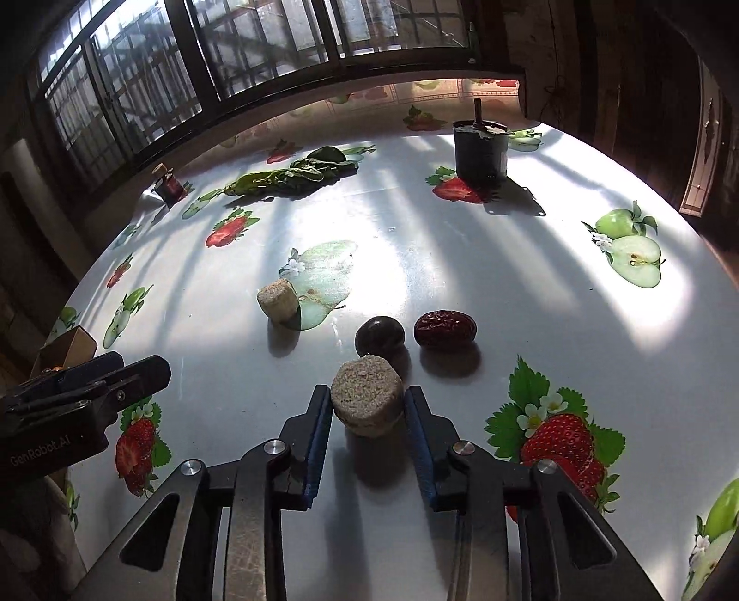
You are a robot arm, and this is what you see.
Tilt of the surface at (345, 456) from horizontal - 0°
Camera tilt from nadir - 43°
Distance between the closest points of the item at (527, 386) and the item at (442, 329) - 3 cm
